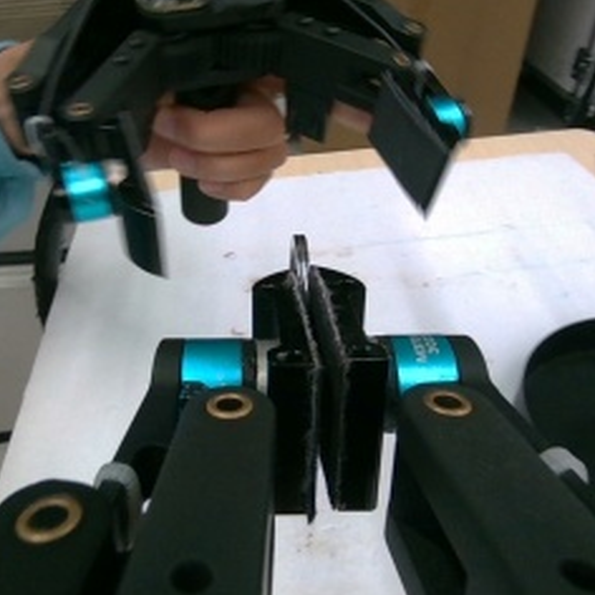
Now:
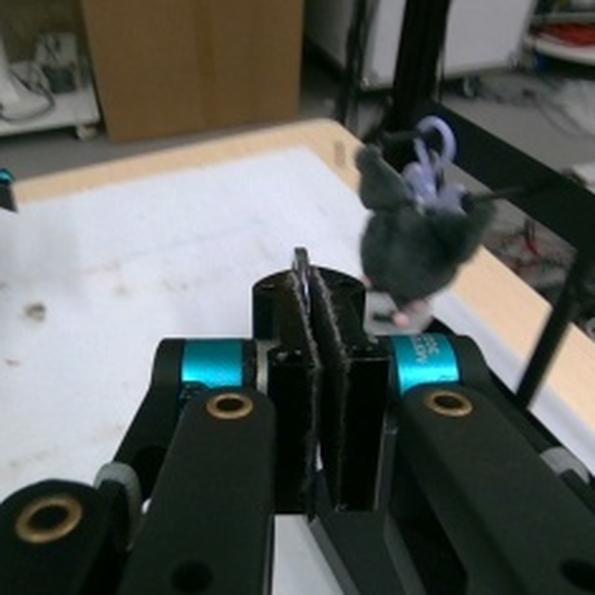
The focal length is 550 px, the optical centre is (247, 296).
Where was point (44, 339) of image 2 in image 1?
hidden
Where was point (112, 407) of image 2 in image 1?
hidden
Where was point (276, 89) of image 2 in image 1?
[484, 110]
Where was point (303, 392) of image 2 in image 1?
on the gripper
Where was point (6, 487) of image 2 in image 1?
hidden
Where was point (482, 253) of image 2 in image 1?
out of view
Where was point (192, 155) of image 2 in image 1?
hidden
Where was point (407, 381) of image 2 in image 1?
on the gripper
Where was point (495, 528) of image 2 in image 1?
on the gripper
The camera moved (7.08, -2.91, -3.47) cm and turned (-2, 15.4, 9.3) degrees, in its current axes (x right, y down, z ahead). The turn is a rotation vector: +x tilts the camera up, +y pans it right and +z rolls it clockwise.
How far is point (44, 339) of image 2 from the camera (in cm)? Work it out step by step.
In image 1: hidden, so can't triangulate
Estimated depth ~ 43.7 cm
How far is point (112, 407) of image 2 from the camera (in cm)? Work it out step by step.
In image 1: hidden, so can't triangulate
Estimated depth ~ 38.8 cm
